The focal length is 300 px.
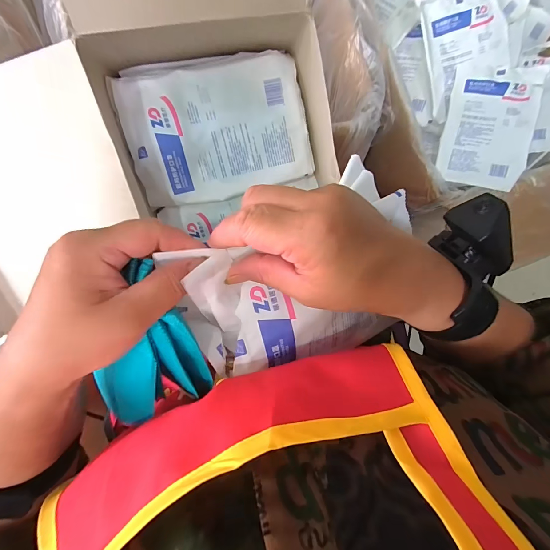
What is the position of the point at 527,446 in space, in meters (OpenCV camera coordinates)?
(0.136, 0.092, 0.158)

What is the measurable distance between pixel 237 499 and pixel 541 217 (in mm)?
703

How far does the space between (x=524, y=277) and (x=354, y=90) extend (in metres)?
1.150

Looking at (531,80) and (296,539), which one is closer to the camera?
(296,539)

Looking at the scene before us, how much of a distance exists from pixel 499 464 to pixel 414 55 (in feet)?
2.103

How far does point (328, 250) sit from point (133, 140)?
267mm

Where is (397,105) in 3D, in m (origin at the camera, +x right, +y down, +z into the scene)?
(0.198, -0.276, 0.481)

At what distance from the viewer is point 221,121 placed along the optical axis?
324mm

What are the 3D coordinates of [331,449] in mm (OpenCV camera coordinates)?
(30, 93, 158)

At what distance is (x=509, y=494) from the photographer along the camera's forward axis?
0.137m

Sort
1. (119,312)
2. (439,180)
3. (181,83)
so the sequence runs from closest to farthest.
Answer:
(119,312) → (181,83) → (439,180)

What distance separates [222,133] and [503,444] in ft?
1.150

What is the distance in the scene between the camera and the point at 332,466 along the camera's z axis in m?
0.151

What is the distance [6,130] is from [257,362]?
306 mm

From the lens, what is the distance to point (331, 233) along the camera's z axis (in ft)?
0.484

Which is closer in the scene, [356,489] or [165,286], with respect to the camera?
[356,489]

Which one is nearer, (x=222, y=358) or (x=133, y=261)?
(x=133, y=261)

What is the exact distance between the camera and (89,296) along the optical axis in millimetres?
157

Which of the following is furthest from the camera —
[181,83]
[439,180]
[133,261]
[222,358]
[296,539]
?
[439,180]

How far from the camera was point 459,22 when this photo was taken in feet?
1.564

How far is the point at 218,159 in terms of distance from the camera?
334 mm

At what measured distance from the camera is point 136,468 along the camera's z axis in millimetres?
155

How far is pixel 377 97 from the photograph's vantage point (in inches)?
18.11
